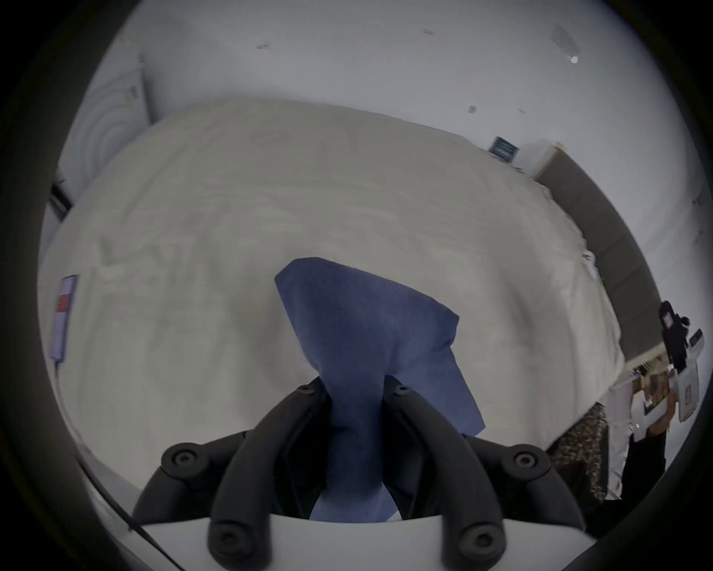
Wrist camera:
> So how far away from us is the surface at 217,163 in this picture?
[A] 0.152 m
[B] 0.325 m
B
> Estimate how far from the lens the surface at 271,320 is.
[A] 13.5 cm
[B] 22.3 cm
B
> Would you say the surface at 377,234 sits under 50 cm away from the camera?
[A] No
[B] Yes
B
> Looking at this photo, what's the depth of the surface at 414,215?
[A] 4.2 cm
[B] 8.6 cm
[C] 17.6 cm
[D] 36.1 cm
D
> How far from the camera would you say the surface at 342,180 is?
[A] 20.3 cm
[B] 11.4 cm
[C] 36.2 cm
C
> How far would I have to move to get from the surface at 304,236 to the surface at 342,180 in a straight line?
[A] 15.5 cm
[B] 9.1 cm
A
